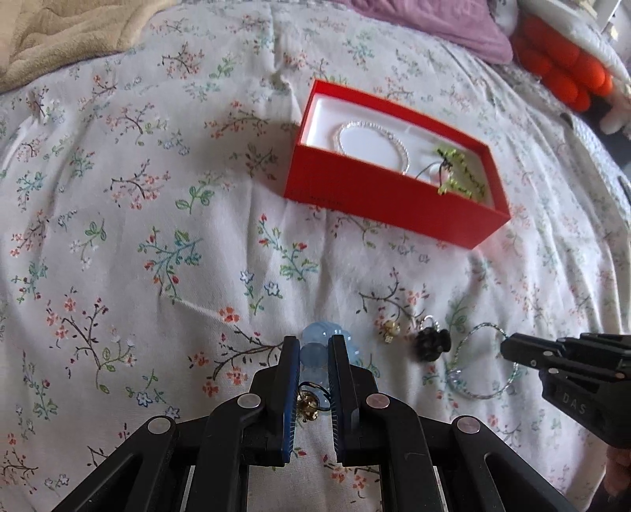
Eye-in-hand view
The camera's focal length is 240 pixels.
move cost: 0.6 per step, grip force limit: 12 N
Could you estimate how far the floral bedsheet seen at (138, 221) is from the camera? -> about 0.175 meters
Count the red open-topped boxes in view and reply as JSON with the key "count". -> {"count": 1}
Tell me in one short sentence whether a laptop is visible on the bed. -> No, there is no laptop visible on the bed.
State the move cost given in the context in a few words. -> 0.6 per step
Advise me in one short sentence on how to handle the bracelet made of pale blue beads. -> Grip it gently and lift it slowly so the beads aren't strained or snagged.
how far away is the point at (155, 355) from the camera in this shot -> about 0.144 meters
